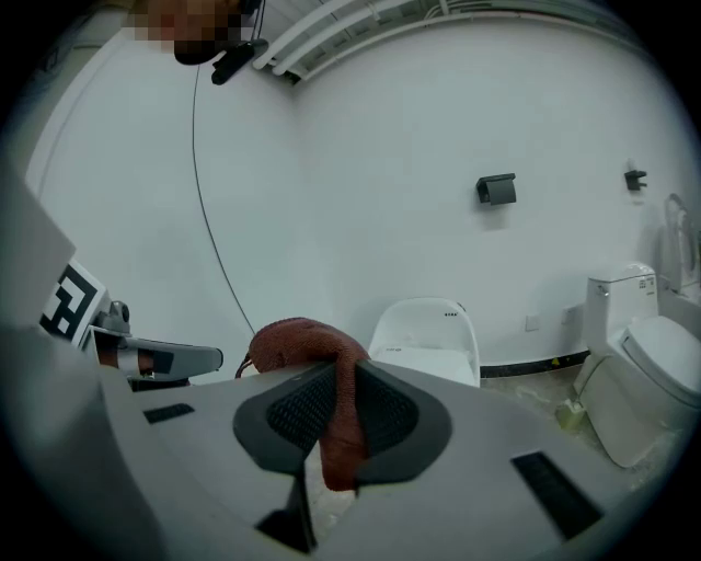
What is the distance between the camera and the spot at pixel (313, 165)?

1042 millimetres

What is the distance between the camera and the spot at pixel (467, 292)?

763 millimetres

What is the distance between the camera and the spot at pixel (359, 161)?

889 millimetres

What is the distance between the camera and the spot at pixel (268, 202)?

806 millimetres

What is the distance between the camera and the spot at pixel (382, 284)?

993 millimetres

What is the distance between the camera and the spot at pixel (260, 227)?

758 millimetres

